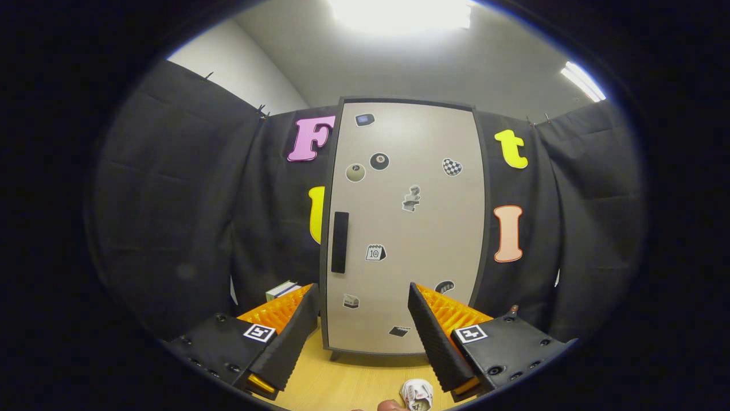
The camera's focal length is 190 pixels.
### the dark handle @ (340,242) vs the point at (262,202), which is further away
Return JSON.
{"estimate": "point at (262,202)"}

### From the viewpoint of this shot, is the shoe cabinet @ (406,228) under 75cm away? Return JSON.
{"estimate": true}

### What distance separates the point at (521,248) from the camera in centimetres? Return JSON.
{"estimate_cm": 65.3}

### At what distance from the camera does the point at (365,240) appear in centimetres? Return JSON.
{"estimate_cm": 38.1}

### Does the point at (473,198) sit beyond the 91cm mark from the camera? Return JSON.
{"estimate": false}

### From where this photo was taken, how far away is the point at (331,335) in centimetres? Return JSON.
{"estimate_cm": 38.2}

